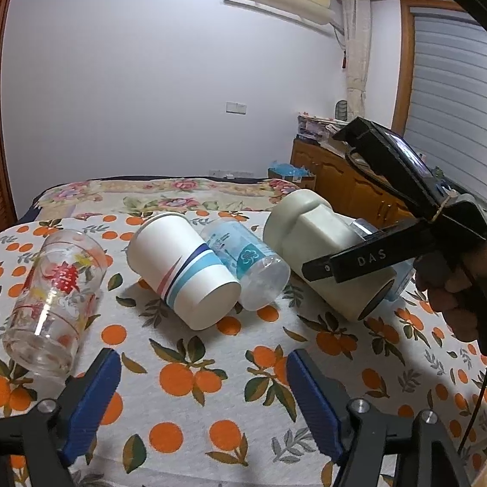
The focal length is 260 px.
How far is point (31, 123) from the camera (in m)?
1.416
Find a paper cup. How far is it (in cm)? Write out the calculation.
Pixel: (165, 252)
Edge pixels: (159, 294), (207, 246)
Size in the image = sqrt((207 - 159)^2 + (294 - 246)^2) = 68 px
Real size: about 5.4 cm
Depth = focal length * real size / size in the image = 260 * 5.4 / 68 = 20.6 cm
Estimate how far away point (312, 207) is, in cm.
24.3
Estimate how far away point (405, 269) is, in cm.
23.7
